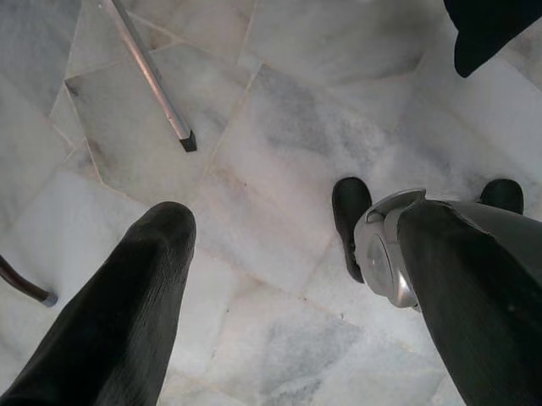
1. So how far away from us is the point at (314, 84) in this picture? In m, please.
Approx. 0.593 metres.
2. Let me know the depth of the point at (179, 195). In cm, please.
Approx. 62.5 centimetres.
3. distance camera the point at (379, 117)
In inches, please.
Approx. 23.3 inches.
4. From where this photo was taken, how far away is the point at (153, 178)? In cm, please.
Approx. 62.4 centimetres.
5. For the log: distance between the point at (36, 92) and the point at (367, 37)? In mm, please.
Approx. 605 millimetres.
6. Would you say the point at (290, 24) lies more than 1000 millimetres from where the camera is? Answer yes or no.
No.
